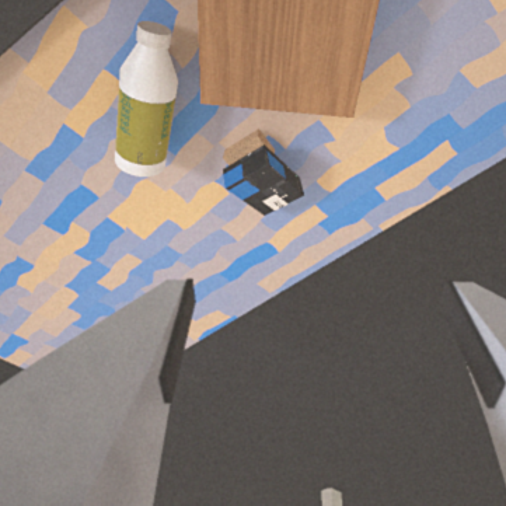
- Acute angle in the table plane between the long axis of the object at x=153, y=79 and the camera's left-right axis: 75°
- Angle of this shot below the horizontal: 46°
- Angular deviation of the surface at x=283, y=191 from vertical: 68°
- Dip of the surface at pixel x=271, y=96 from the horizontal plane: 0°
